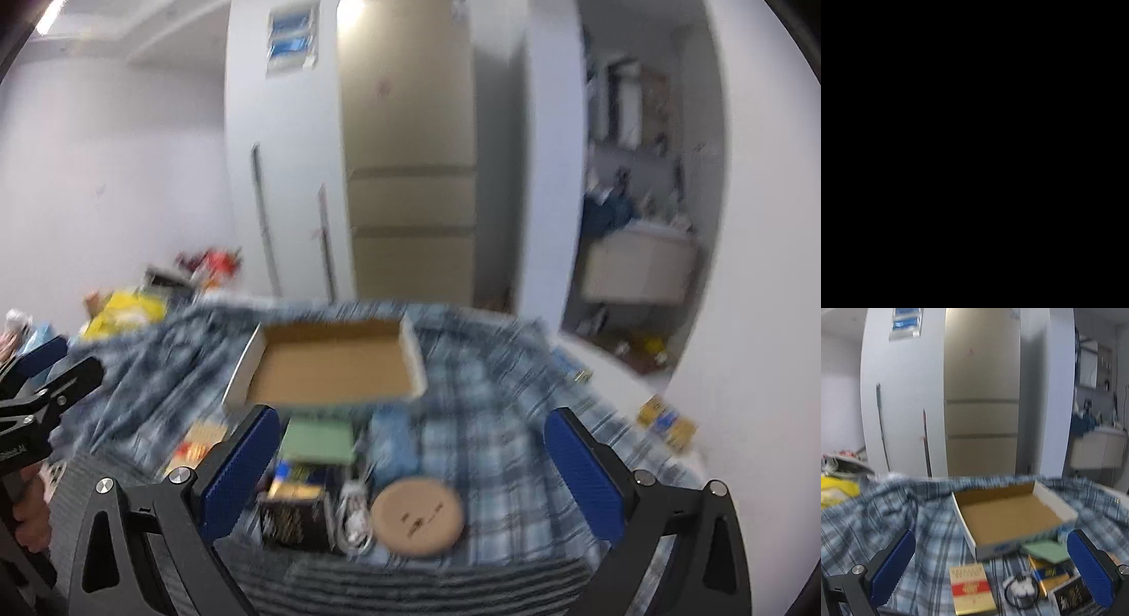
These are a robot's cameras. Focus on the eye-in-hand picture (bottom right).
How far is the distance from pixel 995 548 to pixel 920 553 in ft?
0.438

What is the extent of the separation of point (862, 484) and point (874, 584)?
482mm

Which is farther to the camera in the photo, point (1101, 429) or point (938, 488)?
point (1101, 429)

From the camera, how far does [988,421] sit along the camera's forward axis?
125.2cm

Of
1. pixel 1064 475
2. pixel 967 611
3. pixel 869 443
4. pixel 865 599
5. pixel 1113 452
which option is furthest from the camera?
pixel 1064 475

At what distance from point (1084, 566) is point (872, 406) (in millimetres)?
1964

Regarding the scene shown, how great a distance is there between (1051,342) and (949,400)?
3.009ft

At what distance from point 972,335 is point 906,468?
1412 mm

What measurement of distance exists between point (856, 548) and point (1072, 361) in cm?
166.6

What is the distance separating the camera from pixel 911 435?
1.723 meters

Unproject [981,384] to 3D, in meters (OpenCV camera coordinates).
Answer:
(0.038, -0.520, 1.156)

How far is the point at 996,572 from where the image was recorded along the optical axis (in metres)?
0.256

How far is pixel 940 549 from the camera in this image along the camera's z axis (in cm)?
31.8

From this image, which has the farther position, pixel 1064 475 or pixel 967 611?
pixel 1064 475

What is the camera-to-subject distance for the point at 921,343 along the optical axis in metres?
1.412

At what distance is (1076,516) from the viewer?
34.2 cm

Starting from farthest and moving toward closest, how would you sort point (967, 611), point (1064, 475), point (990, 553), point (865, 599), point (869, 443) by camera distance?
point (1064, 475) → point (869, 443) → point (990, 553) → point (967, 611) → point (865, 599)

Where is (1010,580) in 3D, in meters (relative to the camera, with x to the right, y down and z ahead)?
(0.050, 0.177, 0.228)

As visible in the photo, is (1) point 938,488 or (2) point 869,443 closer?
(1) point 938,488

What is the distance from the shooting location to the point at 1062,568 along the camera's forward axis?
239mm

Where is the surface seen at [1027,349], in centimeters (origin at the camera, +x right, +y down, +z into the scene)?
(48.2, -113.3, 150.1)

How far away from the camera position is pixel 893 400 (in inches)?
62.43

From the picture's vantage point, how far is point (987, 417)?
1238mm
